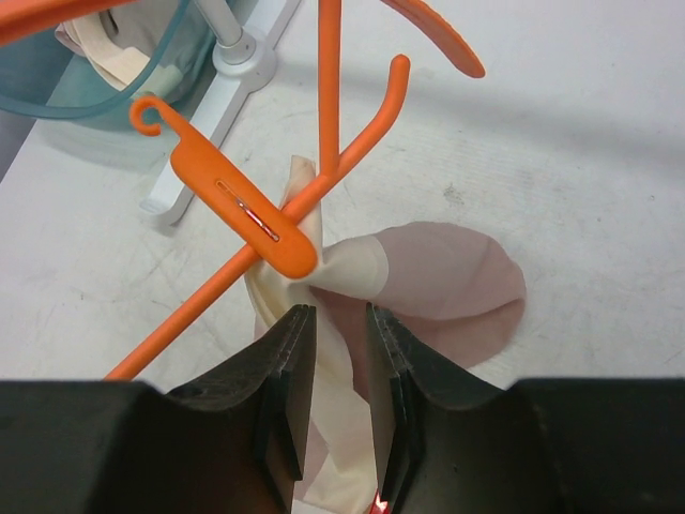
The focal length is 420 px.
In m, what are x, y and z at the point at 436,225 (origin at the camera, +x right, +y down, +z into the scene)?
(0.076, -0.024, 0.336)

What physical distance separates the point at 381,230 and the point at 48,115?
1.001 feet

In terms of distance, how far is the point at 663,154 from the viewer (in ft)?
1.019

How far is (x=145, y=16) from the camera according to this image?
40.4cm

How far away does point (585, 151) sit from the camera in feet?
1.066

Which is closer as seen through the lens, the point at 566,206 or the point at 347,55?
the point at 566,206

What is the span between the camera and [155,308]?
0.384m

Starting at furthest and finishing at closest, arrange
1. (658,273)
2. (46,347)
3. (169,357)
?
(46,347), (169,357), (658,273)

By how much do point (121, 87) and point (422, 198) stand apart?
0.305 m

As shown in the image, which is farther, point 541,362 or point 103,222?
point 103,222

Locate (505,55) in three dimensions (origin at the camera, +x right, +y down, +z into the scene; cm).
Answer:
(14.4, -17.4, 36.3)

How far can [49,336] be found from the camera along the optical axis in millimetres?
406

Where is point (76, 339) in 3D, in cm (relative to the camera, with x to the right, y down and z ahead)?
(-25.1, 8.0, 39.7)

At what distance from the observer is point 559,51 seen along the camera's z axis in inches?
13.84

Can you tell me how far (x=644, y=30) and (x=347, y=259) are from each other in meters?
0.361

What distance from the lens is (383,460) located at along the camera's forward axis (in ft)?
0.312

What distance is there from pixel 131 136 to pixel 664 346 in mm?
506

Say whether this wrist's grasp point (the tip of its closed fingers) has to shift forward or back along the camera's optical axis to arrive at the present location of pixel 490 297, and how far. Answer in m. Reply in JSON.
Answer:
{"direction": "forward", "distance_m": 0.153}

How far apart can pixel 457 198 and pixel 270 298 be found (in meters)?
0.233

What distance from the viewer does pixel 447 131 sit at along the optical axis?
35.8cm

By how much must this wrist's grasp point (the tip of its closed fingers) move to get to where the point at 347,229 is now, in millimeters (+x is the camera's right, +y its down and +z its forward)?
(9, -41, 208)

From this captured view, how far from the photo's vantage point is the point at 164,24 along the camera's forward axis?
1.299 ft

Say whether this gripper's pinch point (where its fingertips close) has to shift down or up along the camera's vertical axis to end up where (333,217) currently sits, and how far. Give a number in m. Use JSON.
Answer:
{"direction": "up", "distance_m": 0.051}

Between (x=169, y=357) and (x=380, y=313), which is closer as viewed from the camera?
(x=380, y=313)

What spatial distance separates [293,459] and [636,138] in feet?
1.145

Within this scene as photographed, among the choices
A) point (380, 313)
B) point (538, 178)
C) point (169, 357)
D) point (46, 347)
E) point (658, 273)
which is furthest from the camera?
point (46, 347)

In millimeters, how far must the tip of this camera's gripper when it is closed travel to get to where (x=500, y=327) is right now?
198
